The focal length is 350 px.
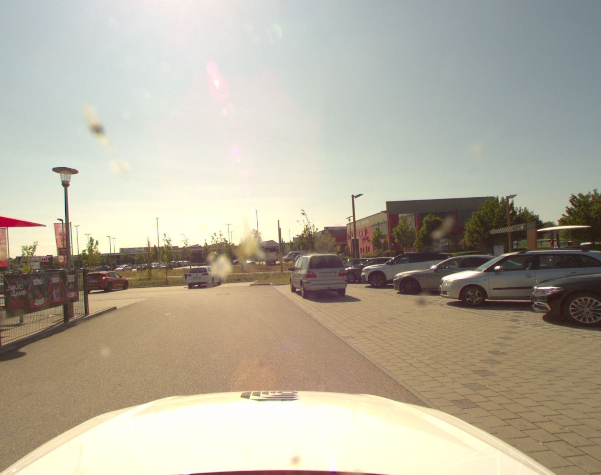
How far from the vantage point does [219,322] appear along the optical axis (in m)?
8.48

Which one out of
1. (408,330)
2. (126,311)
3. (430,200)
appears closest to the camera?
(408,330)

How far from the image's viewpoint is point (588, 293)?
7330 mm

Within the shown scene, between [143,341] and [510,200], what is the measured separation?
105 feet

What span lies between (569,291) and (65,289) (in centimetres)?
1132

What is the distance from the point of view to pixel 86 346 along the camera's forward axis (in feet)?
19.8

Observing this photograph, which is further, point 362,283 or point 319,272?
point 362,283

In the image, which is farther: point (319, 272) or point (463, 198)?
point (463, 198)

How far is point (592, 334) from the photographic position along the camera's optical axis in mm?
6598

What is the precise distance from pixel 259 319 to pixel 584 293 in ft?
22.5

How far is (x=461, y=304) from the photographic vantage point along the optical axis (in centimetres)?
1089

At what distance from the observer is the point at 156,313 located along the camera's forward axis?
1000 centimetres

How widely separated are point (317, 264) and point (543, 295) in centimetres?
735

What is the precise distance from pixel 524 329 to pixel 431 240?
63234 millimetres

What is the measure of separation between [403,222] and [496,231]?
126ft

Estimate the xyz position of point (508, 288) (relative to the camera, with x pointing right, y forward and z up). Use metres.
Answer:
(5.50, 9.99, -1.38)

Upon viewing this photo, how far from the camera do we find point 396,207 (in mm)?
74302

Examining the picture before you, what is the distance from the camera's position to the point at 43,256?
71485mm

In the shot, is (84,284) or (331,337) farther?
(84,284)

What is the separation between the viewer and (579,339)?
631 centimetres

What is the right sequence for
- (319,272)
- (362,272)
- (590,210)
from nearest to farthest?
(319,272)
(362,272)
(590,210)

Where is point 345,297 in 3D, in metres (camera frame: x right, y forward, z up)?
(1.68, 13.67, -2.30)

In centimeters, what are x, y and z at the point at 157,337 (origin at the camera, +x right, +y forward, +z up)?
(-293, 676, -200)
